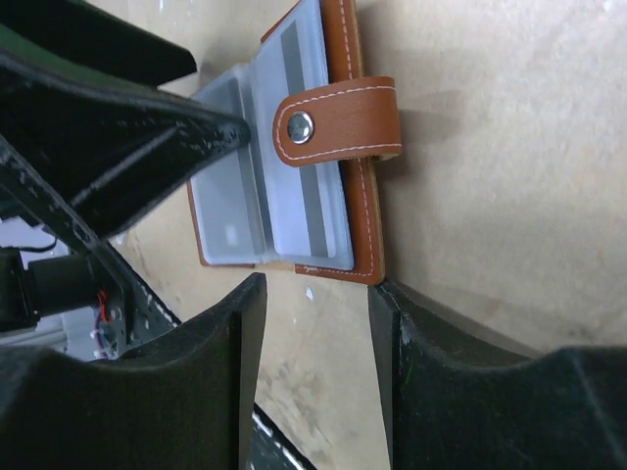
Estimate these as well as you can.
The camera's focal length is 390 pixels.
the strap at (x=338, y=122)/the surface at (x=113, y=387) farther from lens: The strap at (x=338, y=122)
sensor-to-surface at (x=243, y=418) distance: 10.2 cm
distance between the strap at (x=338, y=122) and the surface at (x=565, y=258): 7.2 cm
